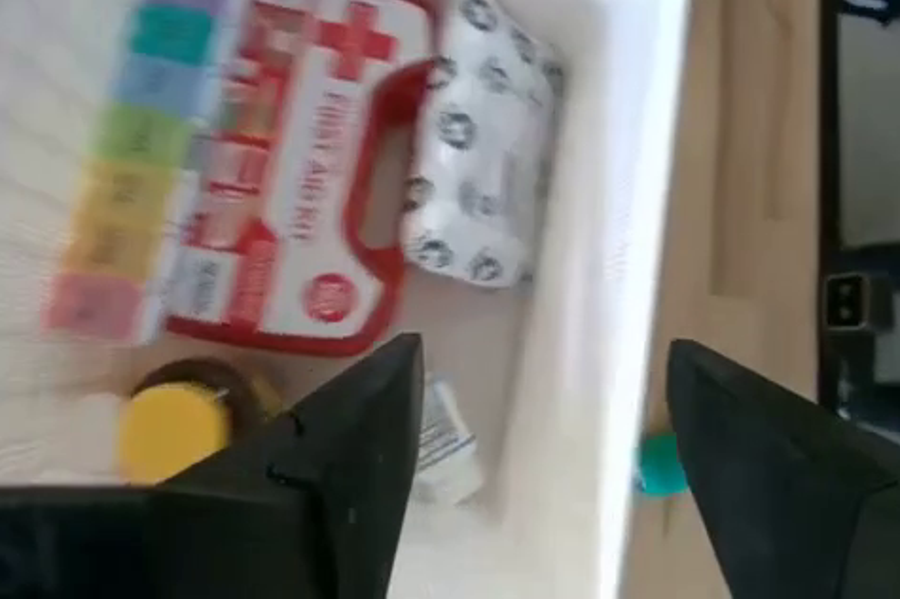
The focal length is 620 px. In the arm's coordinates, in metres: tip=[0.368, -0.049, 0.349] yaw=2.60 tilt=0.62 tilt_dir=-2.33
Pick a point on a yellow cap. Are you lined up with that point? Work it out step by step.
Yellow cap: pixel (175, 429)
Where the gripper would land if lowered straight down: (444, 406)
Offset right in the picture ≈ -0.134 m
Offset up in the picture ≈ -0.013 m
Picture right, in the arm's axes = (cos(yaw), sin(yaw)) = (cos(2.60), sin(2.60)) = (-0.857, 0.516)
Picture up, in the arm's axes = (-sin(yaw), cos(yaw)) = (-0.516, -0.857)
Move = offset right × picture right + offset up × picture up = -0.134 × (-0.857, 0.516) + (-0.013) × (-0.516, -0.857) = (0.122, -0.058) m
Target = tip + move = (0.368, -0.049) + (0.122, -0.058) = (0.490, -0.107) m
Distance to move = √(0.122² + (-0.058)²) = 0.135 m
Lined up (within 0.02 m)? 0.135 ≥ 0.02, so no
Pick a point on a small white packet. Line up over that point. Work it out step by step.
Small white packet: pixel (448, 448)
Where the gripper would land if lowered straight down: (444, 406)
Offset right in the picture ≈ 0.003 m
Offset up in the picture ≈ -0.026 m
Picture right, in the arm's axes = (cos(yaw), sin(yaw)) = (cos(2.60), sin(2.60)) = (-0.857, 0.516)
Picture up, in the arm's axes = (-sin(yaw), cos(yaw)) = (-0.516, -0.857)
Move = offset right × picture right + offset up × picture up = 0.003 × (-0.857, 0.516) + (-0.026) × (-0.516, -0.857) = (0.011, 0.024) m
Target = tip + move = (0.368, -0.049) + (0.011, 0.024) = (0.379, -0.025) m
Distance to move = √(0.011² + 0.024²) = 0.026 m
Lined up to begin with (within 0.02 m)? 0.026 ≥ 0.02, so no
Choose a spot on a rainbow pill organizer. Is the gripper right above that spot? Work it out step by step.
Rainbow pill organizer: pixel (127, 143)
Where the gripper would land if lowered straight down: (444, 406)
Offset right in the picture ≈ -0.183 m
Offset up in the picture ≈ 0.139 m
Picture right, in the arm's axes = (cos(yaw), sin(yaw)) = (cos(2.60), sin(2.60)) = (-0.857, 0.516)
Picture up, in the arm's axes = (-sin(yaw), cos(yaw)) = (-0.516, -0.857)
Move = offset right × picture right + offset up × picture up = -0.183 × (-0.857, 0.516) + 0.139 × (-0.516, -0.857) = (0.085, -0.214) m
Target = tip + move = (0.368, -0.049) + (0.085, -0.214) = (0.453, -0.263) m
Distance to move = √(0.085² + (-0.214)²) = 0.230 m
Lined up (within 0.02 m)? 0.230 ≥ 0.02, so no
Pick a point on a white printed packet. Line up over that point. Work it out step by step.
White printed packet: pixel (486, 133)
Where the gripper would land if lowered straight down: (444, 406)
Offset right in the picture ≈ 0.019 m
Offset up in the picture ≈ 0.167 m
Picture right, in the arm's axes = (cos(yaw), sin(yaw)) = (cos(2.60), sin(2.60)) = (-0.857, 0.516)
Picture up, in the arm's axes = (-sin(yaw), cos(yaw)) = (-0.516, -0.857)
Move = offset right × picture right + offset up × picture up = 0.019 × (-0.857, 0.516) + 0.167 × (-0.516, -0.857) = (-0.102, -0.133) m
Target = tip + move = (0.368, -0.049) + (-0.102, -0.133) = (0.266, -0.182) m
Distance to move = √((-0.102)² + (-0.133)²) = 0.168 m
Lined up to begin with (within 0.02 m)? 0.168 ≥ 0.02, so no
